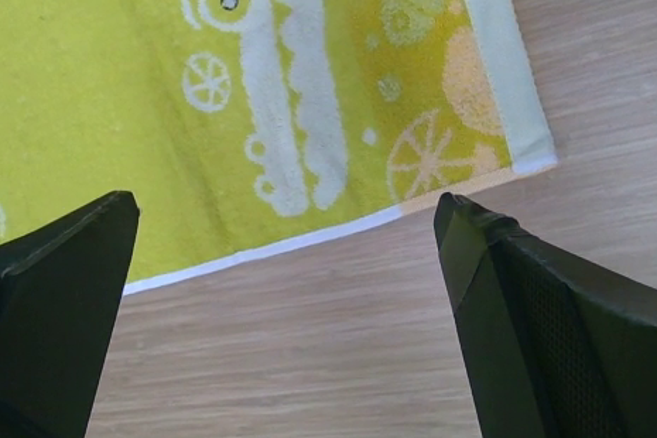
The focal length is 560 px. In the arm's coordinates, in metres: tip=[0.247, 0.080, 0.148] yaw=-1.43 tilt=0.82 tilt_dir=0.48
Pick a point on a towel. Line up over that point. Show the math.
Towel: pixel (242, 20)
Going straight down, the gripper lands at: (378, 148)
Offset right in the image: about -0.074 m
Offset up in the image: about 0.064 m
Image right, in the arm's axes = (cos(yaw), sin(yaw)) = (cos(-1.43), sin(-1.43)) = (0.140, -0.990)
Image up, in the arm's axes = (-sin(yaw), cos(yaw)) = (0.990, 0.140)
Move = offset right * image right + offset up * image up = -0.074 * (0.140, -0.990) + 0.064 * (0.990, 0.140) = (0.053, 0.082) m
Target = tip + move = (0.247, 0.080) + (0.053, 0.082) = (0.300, 0.162) m
Distance to move = sqrt(0.053^2 + 0.082^2) = 0.098 m
Lined up to begin with (within 0.02 m)? 0.098 >= 0.02, so no
